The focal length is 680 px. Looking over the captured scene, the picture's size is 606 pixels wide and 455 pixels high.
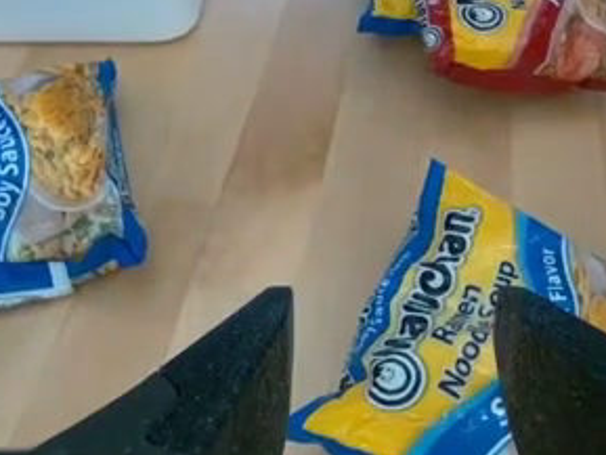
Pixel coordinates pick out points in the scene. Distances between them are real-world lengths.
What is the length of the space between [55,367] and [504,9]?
10.42 inches

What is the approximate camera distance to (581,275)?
0.261m

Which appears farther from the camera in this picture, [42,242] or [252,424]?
[42,242]

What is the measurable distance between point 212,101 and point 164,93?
0.029 m

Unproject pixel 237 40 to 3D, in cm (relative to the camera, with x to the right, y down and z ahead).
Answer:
(-3.9, -11.3, 40.7)

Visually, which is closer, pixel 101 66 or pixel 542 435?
pixel 542 435

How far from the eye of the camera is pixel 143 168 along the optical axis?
34.7 cm

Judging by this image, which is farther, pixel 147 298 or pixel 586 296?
pixel 147 298

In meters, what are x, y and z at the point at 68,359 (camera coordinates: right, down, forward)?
(-0.096, 0.054, 0.283)

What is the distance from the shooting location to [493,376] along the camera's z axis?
231 millimetres

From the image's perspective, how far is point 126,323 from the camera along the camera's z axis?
293 millimetres

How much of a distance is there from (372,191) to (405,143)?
0.038m

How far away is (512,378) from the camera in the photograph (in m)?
0.096

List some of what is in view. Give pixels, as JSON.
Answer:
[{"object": "blue packet", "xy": [493, 342]}]

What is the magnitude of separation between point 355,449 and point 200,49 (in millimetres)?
266

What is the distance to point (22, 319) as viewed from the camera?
296 mm

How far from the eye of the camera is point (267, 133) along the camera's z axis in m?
0.359

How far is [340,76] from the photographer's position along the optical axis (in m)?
0.385
